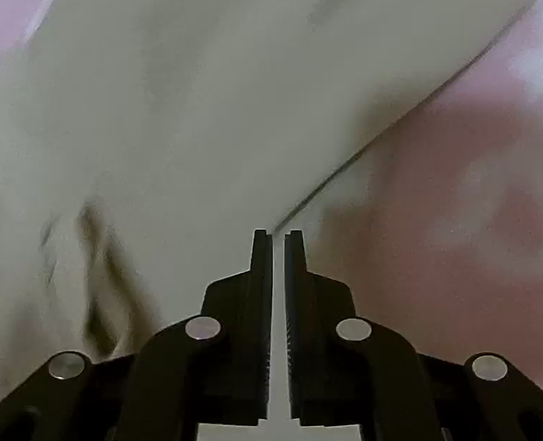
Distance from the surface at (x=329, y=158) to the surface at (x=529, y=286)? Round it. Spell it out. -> Thirteen centimetres.
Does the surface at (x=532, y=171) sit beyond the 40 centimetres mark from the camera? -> No.
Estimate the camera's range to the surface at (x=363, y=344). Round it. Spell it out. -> Eight centimetres.
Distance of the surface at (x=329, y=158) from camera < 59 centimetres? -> Yes.
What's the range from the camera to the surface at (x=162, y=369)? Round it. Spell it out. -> Eight centimetres.
